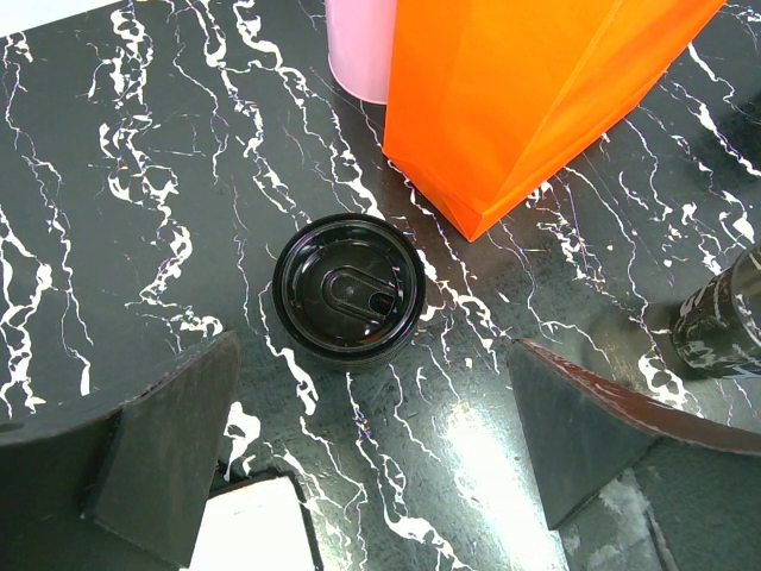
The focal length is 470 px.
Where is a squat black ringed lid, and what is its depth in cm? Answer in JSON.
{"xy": [350, 274], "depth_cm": 29.0}
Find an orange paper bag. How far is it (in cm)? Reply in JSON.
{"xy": [508, 86], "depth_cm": 22.6}
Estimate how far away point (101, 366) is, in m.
0.339
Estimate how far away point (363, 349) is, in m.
0.263
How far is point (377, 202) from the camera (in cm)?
38.6
